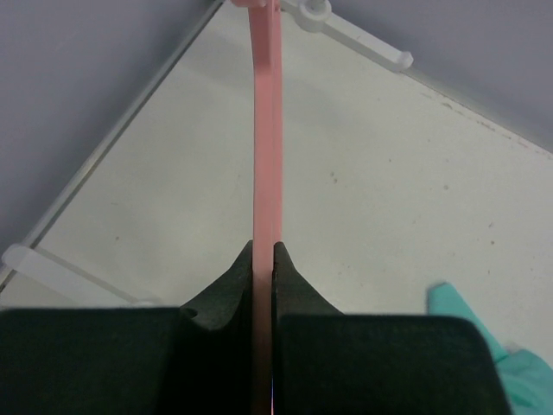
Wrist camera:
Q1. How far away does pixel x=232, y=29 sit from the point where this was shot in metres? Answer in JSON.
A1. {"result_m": 0.565}

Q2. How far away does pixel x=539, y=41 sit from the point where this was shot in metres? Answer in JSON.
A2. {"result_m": 0.476}

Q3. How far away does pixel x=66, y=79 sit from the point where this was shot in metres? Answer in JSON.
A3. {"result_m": 0.403}

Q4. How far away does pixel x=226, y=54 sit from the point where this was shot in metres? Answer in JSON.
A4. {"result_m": 0.550}

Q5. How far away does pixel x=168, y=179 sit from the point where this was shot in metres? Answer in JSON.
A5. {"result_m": 0.479}

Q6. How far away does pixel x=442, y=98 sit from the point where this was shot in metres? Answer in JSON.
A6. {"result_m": 0.583}

